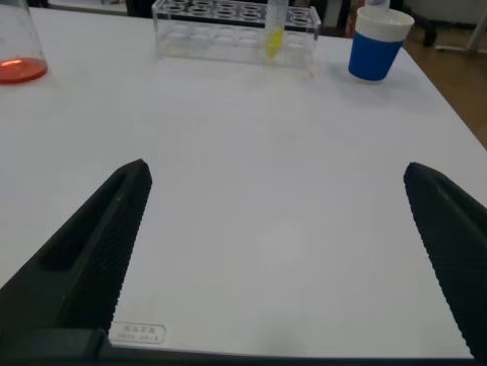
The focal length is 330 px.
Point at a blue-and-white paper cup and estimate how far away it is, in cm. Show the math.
Position in the image: (383, 28)
Edge pixels: (353, 40), (398, 48)
Size in the image = sqrt((398 - 353)**2 + (48 - 40)**2) = 46 px
True size ~ 6.2 cm
Distance from the camera = focal length * true size / size in the image = 330 * 6.2 / 46 = 44.5 cm
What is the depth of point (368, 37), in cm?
45.0
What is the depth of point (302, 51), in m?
0.517
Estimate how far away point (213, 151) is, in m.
0.348
